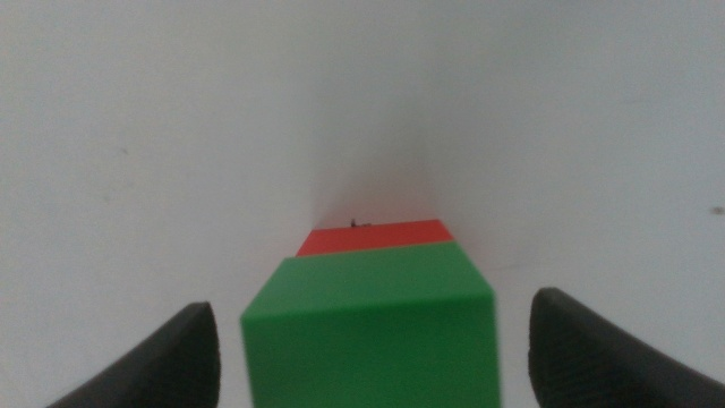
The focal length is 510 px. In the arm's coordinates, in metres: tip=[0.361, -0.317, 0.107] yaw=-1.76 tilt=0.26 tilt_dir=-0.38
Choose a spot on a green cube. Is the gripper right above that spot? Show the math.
Green cube: at (374, 329)
Spot straight below the gripper: (379, 337)
Error right in the image ~ -0.003 m
Error up in the image ~ 0.009 m
Image right, in the arm's axes = (cos(yaw), sin(yaw)) = (cos(-1.76), sin(-1.76)) = (-0.188, -0.982)
Image up, in the arm's axes = (-sin(yaw), cos(yaw)) = (0.982, -0.188)
Move = error right * image right + error up * image up = -0.003 * (-0.188, -0.982) + 0.009 * (0.982, -0.188) = (0.009, 0.001) m
New position = tip + move = (0.361, -0.317) + (0.009, 0.001) = (0.370, -0.316) m
Length of the move = sqrt(0.009**2 + 0.001**2) = 0.009 m
Lined up (within 0.02 m)? 0.009 < 0.02, so yes
